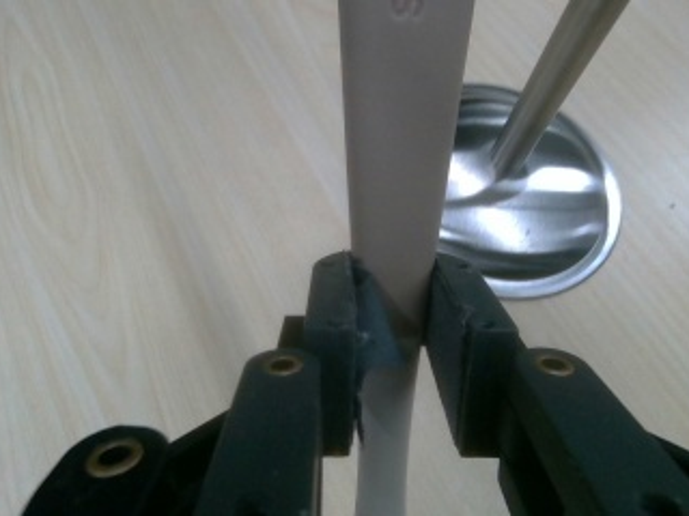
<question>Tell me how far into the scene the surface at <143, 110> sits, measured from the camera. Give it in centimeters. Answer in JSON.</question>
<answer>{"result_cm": 27.5}</answer>
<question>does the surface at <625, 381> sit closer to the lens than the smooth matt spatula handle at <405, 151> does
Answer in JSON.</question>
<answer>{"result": false}</answer>
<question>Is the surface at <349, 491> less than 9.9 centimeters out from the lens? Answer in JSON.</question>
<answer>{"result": false}</answer>
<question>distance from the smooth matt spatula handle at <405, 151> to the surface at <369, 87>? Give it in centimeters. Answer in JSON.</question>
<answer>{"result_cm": 1.2}</answer>
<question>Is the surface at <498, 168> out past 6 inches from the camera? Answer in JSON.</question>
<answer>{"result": true}</answer>
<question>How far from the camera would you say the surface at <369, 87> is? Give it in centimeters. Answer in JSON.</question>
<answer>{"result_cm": 6.7}</answer>
